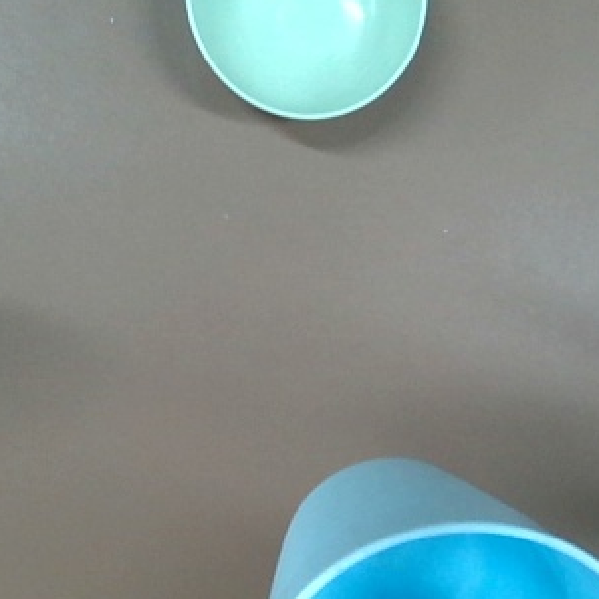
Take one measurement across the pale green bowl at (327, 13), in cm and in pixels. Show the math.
Real size ~ 13.3 cm
Endpoints: (189, 13), (425, 13)
Size in pixels = 425 - 189 = 236 px
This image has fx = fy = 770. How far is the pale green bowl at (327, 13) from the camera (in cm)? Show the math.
Distance = focal length * real size / size in pixels = 770 * 13.3 / 236 = 43.4 cm
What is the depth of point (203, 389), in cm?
51.9
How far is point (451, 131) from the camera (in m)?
0.500
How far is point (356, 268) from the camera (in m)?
0.512
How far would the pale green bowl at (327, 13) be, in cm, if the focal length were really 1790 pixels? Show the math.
Distance = focal length * real size / size in pixels = 1790 * 13.3 / 236 = 100.9 cm
